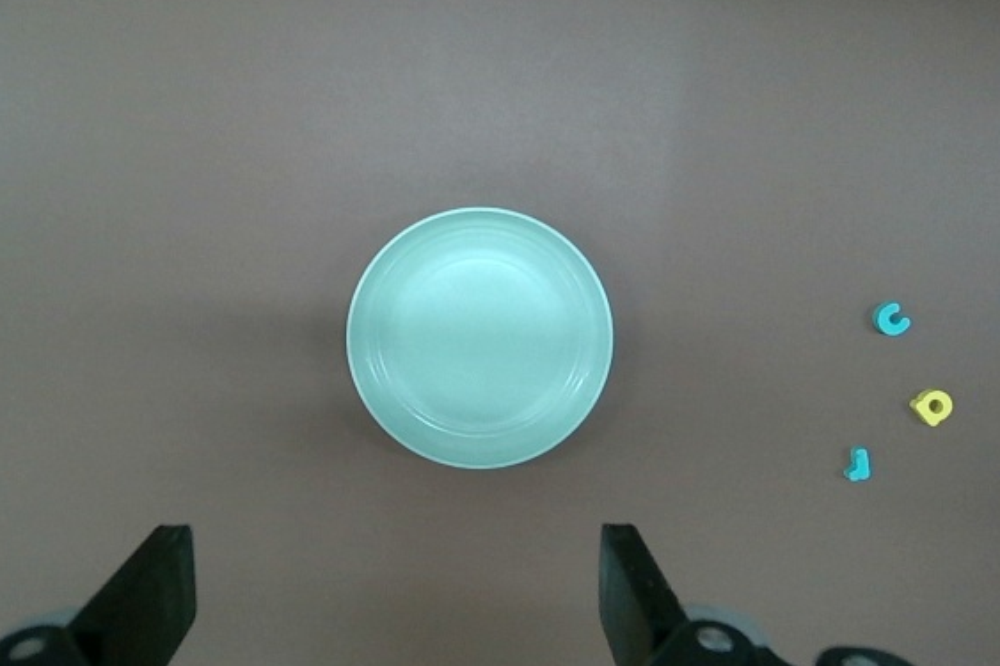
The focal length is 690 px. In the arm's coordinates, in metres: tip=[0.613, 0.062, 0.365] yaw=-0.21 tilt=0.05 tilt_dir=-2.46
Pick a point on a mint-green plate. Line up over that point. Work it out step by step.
Mint-green plate: pixel (478, 325)
Where the gripper would land: (445, 298)
Gap right in the image ≈ 0.025 m
Gap up in the image ≈ -0.022 m
Image right, in the arm's axes = (cos(yaw), sin(yaw)) = (cos(-0.21), sin(-0.21)) = (0.978, -0.208)
Image up, in the arm's axes = (-sin(yaw), cos(yaw)) = (0.208, 0.978)
Move = gap right * image right + gap up * image up = 0.025 * (0.978, -0.208) + (-0.022) * (0.208, 0.978) = (0.020, -0.027) m
Goal = tip + move = (0.613, 0.062) + (0.020, -0.027) = (0.633, 0.035) m
Length of the move = sqrt(0.020^2 + (-0.027)^2) = 0.034 m
Lined up already (within 0.02 m)? 0.034 >= 0.02, so no
